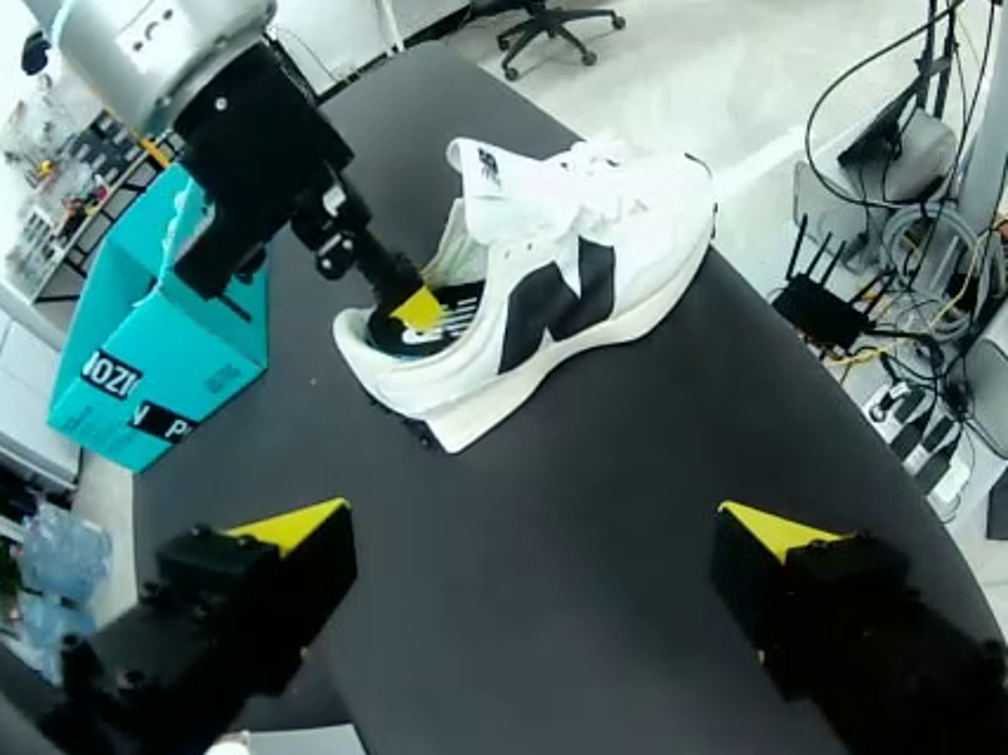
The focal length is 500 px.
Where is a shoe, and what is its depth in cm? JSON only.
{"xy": [570, 253], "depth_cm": 30.7}
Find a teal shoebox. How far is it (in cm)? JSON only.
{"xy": [154, 359], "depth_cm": 40.0}
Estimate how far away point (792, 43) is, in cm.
165.6
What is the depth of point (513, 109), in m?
0.571
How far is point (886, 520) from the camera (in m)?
0.221
